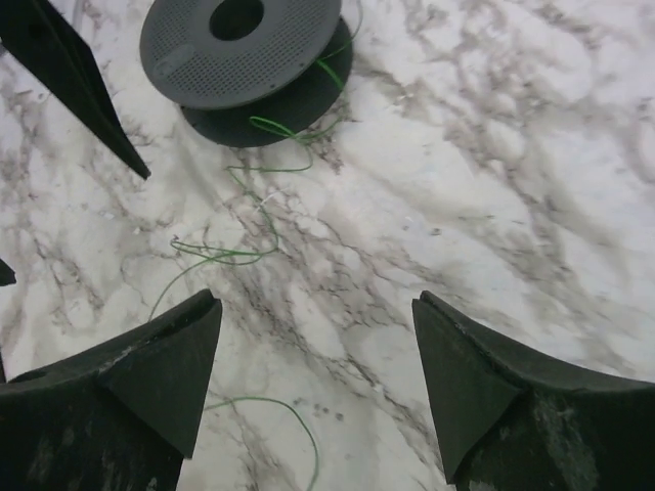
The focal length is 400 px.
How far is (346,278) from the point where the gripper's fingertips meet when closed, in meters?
0.192

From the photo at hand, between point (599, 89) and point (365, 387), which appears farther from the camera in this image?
point (599, 89)

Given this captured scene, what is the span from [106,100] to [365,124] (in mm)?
232

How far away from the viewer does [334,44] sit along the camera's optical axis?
0.413m

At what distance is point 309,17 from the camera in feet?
1.139

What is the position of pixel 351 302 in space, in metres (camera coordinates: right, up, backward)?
(0.017, -0.045, -0.334)

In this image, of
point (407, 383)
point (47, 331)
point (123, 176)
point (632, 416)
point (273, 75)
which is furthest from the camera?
point (123, 176)

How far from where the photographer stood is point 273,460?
310mm

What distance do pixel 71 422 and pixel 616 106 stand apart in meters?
0.418

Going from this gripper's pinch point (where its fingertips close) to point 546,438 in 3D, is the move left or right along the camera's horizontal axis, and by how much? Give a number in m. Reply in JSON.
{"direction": "right", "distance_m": 0.037}

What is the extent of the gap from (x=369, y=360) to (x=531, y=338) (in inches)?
4.81

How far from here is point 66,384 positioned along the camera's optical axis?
69 mm

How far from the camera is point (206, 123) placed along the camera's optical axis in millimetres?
419

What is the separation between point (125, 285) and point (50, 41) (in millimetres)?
272

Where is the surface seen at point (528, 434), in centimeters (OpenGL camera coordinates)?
(3.1, -2.9, -6.3)

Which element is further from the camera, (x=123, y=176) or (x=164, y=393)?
(x=123, y=176)

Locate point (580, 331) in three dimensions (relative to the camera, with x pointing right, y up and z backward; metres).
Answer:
(0.183, -0.061, -0.290)

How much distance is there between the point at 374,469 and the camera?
293 mm

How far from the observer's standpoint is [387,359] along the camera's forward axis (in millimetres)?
314

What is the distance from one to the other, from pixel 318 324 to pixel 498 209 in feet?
0.580

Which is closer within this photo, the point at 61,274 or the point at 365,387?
the point at 365,387

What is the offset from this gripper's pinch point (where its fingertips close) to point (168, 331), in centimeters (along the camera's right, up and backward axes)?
(-3.7, -0.2, 4.5)

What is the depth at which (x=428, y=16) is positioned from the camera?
1.321 feet

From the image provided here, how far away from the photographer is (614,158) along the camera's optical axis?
322mm

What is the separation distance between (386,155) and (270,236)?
0.129 m

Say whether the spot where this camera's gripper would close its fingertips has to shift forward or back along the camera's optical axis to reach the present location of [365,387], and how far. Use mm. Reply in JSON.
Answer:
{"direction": "forward", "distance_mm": 162}

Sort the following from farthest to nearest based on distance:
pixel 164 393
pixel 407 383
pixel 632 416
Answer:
pixel 407 383, pixel 164 393, pixel 632 416
